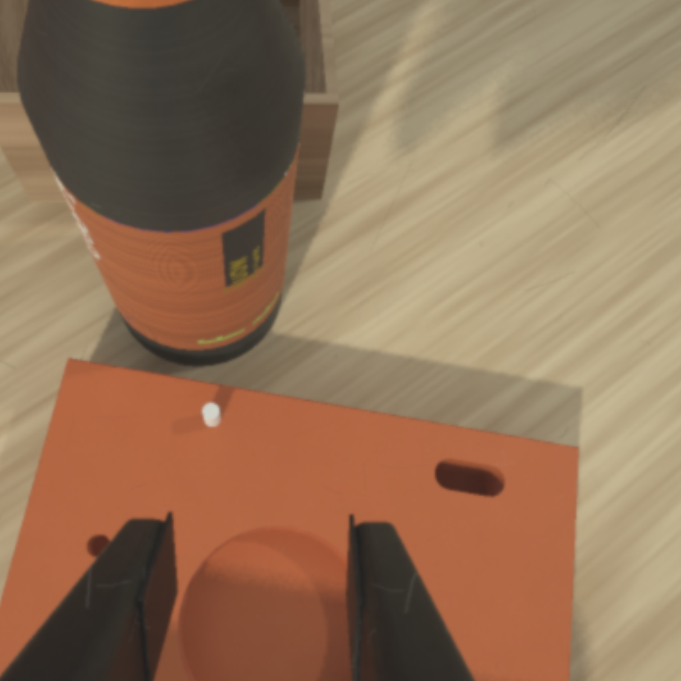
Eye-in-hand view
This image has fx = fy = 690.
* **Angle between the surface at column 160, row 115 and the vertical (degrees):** 24
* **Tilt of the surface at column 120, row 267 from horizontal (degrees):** 90
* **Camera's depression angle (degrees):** 69
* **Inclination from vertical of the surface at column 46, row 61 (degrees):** 24
